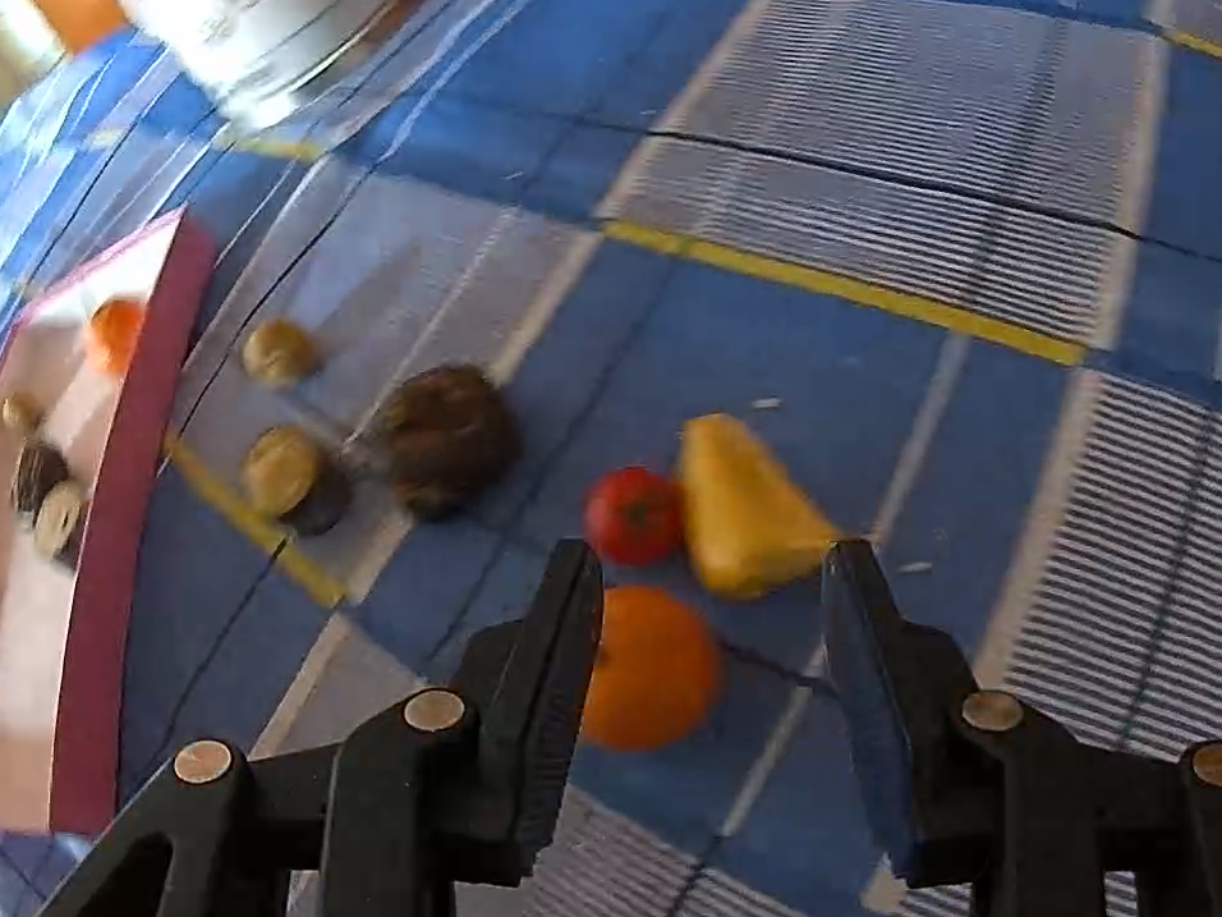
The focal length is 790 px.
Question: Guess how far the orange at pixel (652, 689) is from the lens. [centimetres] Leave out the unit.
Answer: 16

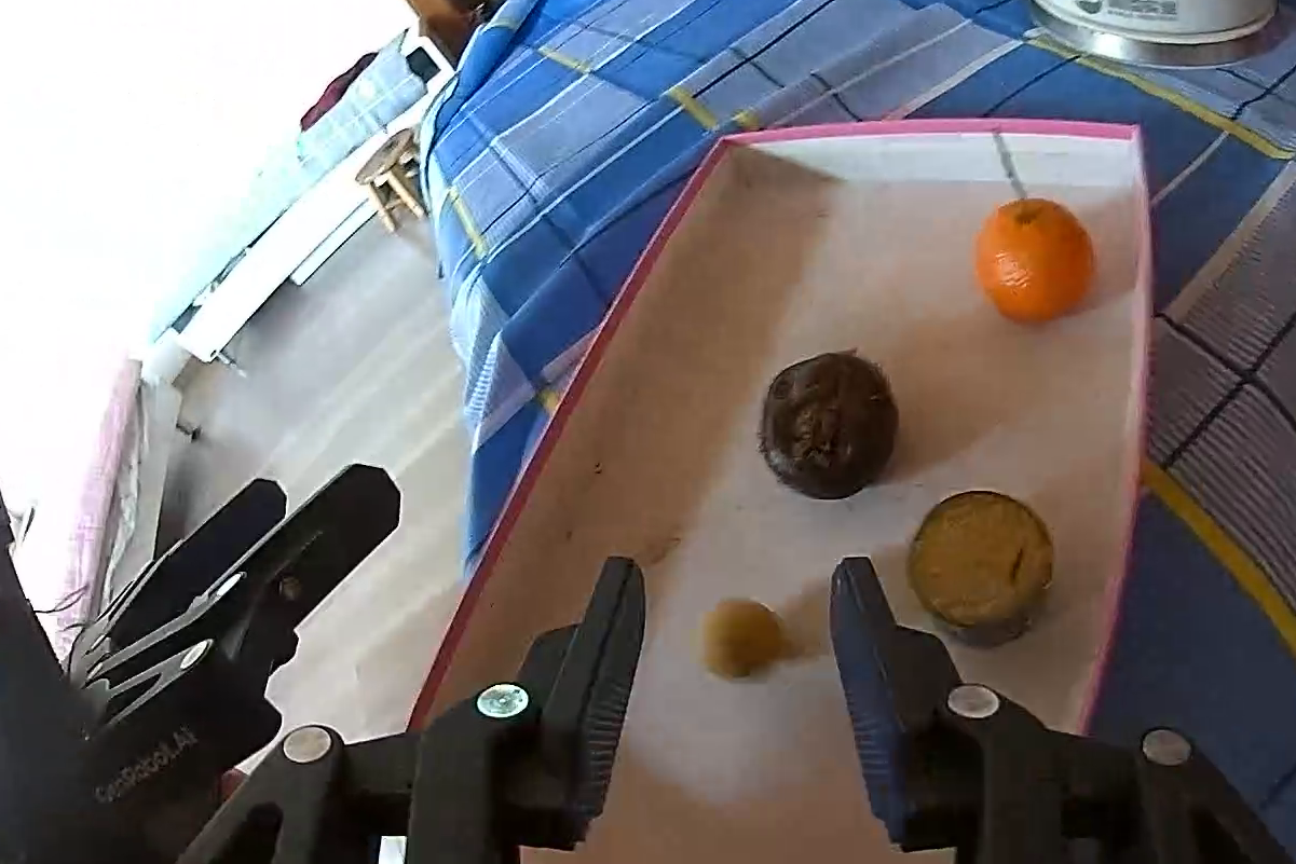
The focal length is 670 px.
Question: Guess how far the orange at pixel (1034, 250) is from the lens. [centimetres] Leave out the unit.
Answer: 19

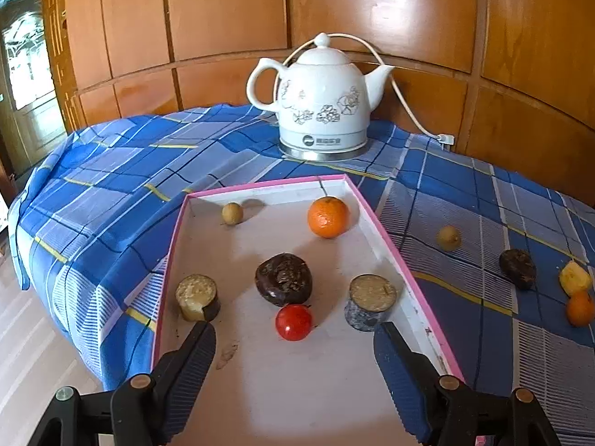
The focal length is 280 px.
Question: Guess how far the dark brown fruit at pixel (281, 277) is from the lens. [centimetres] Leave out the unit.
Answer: 21

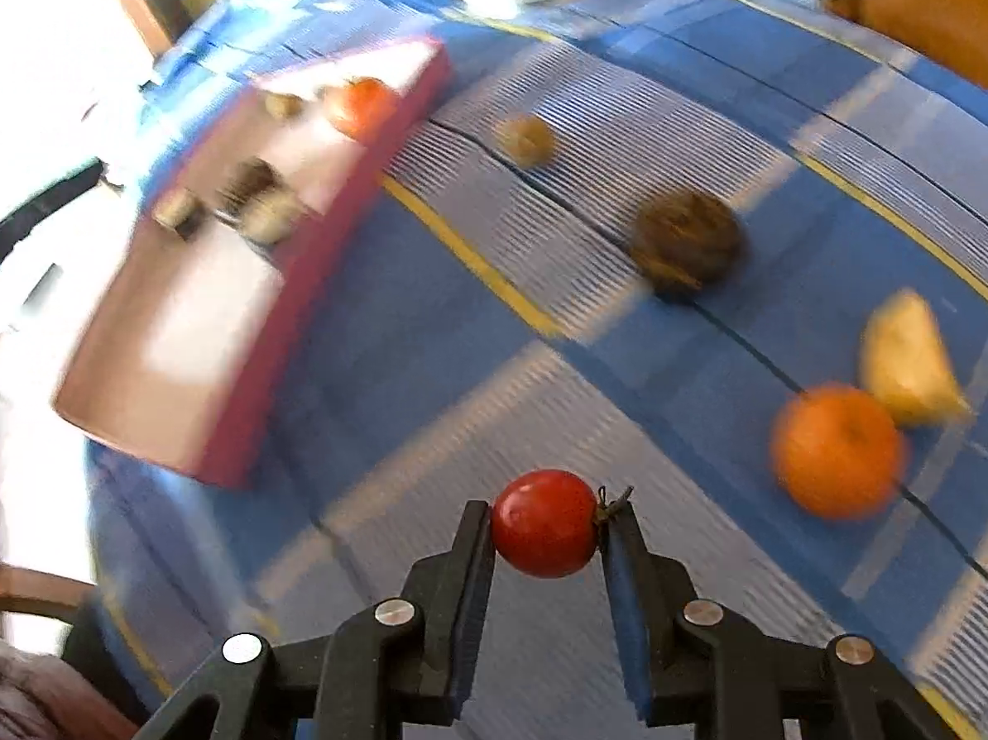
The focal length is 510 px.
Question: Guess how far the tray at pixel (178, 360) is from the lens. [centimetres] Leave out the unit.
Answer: 22

